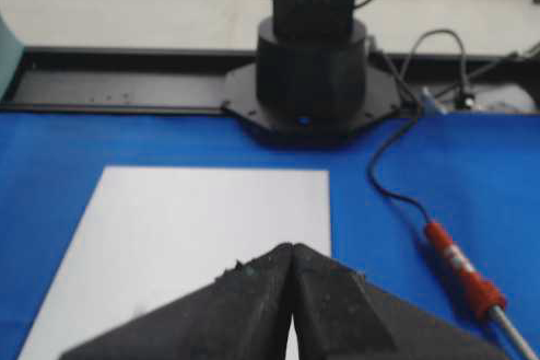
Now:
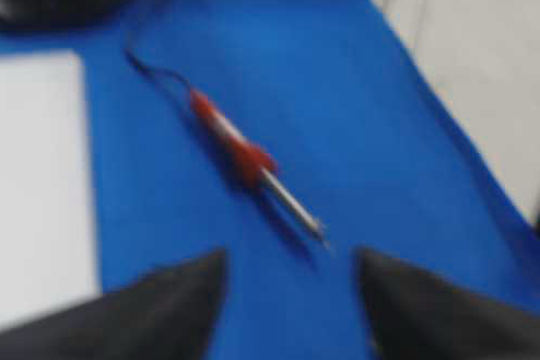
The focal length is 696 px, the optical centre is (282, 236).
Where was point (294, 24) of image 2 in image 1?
[529, 166]
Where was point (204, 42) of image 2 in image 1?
[441, 173]
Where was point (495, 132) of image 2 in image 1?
out of view
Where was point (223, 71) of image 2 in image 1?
[457, 203]
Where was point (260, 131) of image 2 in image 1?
[490, 265]
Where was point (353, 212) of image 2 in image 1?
out of view
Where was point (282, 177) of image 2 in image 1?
[510, 314]
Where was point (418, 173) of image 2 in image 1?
out of view
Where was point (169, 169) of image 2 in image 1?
[400, 288]
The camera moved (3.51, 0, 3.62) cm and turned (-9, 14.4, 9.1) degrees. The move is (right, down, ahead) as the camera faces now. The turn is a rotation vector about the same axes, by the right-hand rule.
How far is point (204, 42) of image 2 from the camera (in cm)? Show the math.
Match in image 1: (441, 173)
Lens distortion: small
Corrected for the turn = (441, 173) rotated by (9, -14.4, -9.1) degrees = (245, 52)
Parallax in x = 245 - 204 = 41 px
Pixels from centre = 245 - 282 = -37 px
Depth = (focal length * move right - pixels from centre * move ahead) / parallax = (696 * 3.51 - (-37) * 3.62) / 41 = (2442.96 - (-133.94)) / 41 = 2576.9 / 41 = 62.9 cm
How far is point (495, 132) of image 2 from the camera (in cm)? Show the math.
Match in image 1: out of view, so can't triangulate
Depth: about 68.9 cm
